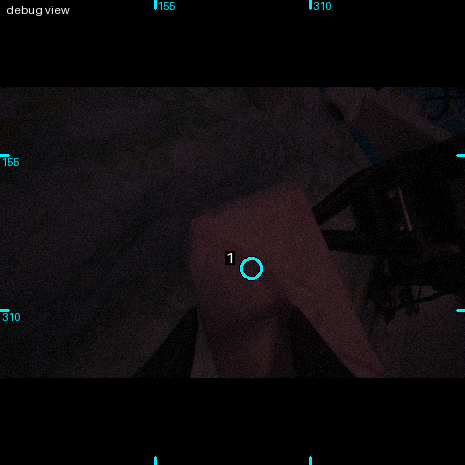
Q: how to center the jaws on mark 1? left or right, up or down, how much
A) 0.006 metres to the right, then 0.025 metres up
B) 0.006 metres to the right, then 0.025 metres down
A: A
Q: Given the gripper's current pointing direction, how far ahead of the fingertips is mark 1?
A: 0.010 metres
